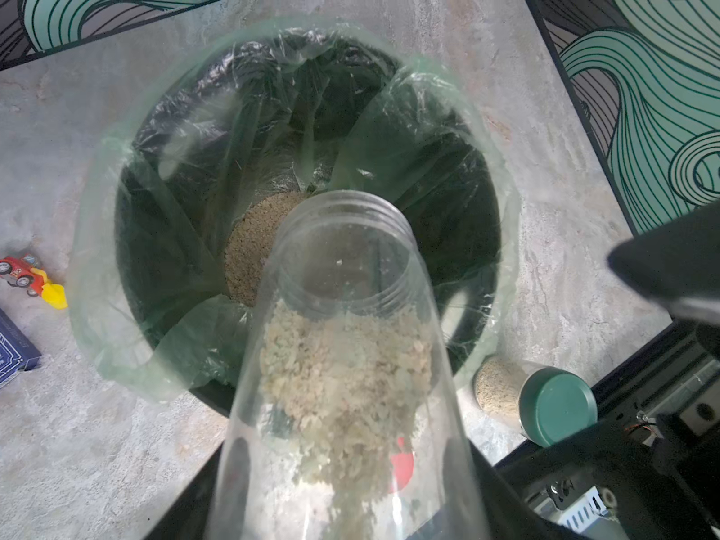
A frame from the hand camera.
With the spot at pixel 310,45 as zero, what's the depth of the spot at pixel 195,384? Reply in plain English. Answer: Around -2 cm, I think.
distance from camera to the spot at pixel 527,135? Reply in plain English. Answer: 50 cm or so.
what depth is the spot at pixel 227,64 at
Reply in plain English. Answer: About 14 cm.
